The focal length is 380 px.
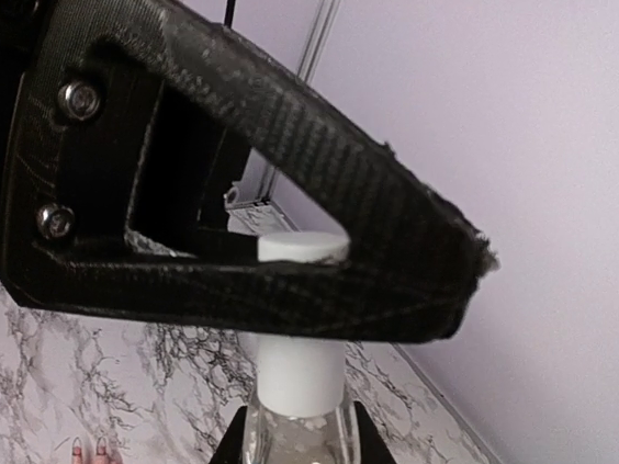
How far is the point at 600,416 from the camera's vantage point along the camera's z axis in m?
0.417

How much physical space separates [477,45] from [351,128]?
61.8 centimetres

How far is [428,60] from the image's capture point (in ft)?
1.964

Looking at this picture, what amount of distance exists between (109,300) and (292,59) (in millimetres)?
838

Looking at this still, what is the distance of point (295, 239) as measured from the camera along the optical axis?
0.067 meters

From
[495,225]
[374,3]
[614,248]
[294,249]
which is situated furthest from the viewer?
[374,3]

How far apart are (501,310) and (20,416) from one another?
0.724 meters

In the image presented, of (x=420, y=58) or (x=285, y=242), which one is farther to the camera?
(x=420, y=58)

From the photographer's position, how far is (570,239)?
0.458m

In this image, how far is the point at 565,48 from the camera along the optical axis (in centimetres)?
41.6

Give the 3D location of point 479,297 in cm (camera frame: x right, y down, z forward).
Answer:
(28.4, 11.0, 58.6)

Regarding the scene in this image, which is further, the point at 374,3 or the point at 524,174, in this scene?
the point at 374,3

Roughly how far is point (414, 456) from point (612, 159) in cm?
52.8

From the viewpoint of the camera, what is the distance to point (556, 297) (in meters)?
0.480

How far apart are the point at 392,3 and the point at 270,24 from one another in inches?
9.90

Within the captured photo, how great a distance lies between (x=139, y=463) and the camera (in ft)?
1.235

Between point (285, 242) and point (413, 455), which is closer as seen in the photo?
point (285, 242)

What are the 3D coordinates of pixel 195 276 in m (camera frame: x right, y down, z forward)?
(-0.017, 0.007, 0.054)

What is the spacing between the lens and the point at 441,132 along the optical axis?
23.73 inches

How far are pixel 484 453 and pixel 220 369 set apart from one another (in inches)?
19.10

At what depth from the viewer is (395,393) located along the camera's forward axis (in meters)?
0.607

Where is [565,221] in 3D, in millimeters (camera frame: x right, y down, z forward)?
(371, -15, 461)

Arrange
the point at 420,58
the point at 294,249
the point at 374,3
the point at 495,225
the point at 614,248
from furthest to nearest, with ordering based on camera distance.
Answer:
the point at 374,3
the point at 420,58
the point at 495,225
the point at 614,248
the point at 294,249
